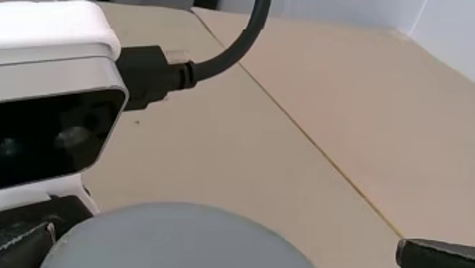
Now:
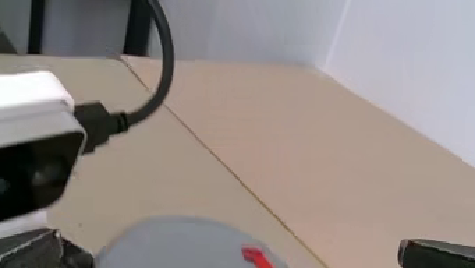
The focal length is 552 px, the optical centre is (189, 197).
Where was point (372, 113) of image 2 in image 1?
[460, 85]
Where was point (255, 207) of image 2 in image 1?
[328, 173]
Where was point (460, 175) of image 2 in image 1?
out of view
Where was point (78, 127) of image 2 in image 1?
moved
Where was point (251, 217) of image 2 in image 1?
[323, 183]
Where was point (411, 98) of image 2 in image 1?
out of view
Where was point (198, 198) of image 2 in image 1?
[266, 159]
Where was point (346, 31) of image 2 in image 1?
out of view
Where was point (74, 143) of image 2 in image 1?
moved
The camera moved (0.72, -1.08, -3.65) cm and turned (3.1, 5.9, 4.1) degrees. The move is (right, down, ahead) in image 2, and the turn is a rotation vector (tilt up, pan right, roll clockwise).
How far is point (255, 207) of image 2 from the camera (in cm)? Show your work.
Same point in image 1: (328, 173)
Lens distortion: small
With the camera's turn undone = (328, 173) rotated by (-3.1, -5.9, -4.1) degrees = (268, 195)
Shift in x = 268 - 255 = 13 px
Pixels from centre = 268 - 189 = 79 px
Depth = (focal length * move right - pixels from centre * move ahead) / shift = (552 * 0.72 - 79 * (-3.65)) / 13 = (397.44 - (-288.35)) / 13 = 685.79 / 13 = 52.8 cm
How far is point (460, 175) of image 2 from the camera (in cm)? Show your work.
Same point in image 1: out of view, so can't triangulate
Depth ≈ 72.1 cm
